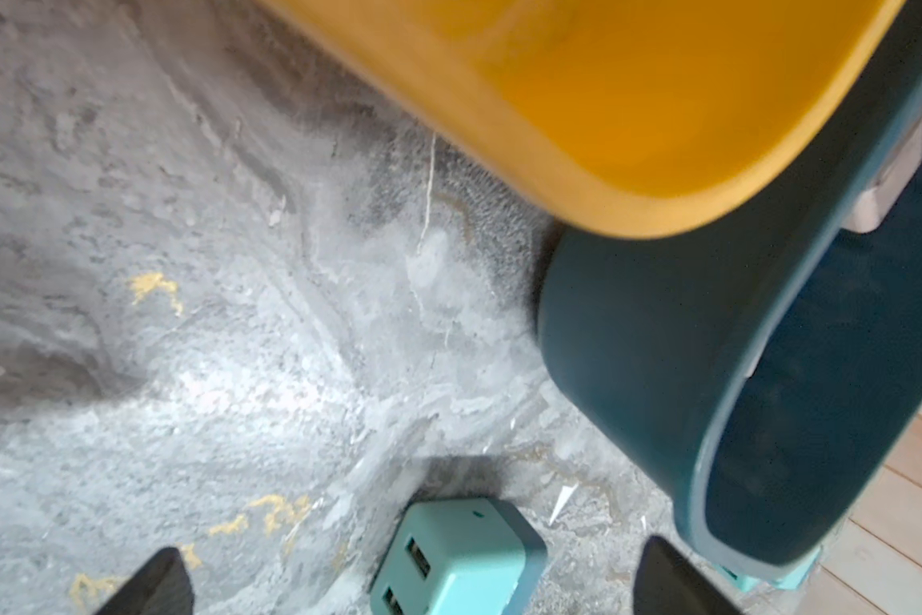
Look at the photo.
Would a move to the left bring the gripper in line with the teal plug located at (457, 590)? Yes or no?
no

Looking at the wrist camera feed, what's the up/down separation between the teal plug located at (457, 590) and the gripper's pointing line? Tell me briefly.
6.5 cm down.

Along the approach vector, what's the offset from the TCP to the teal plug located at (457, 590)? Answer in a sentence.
That'd be 3.7 cm.

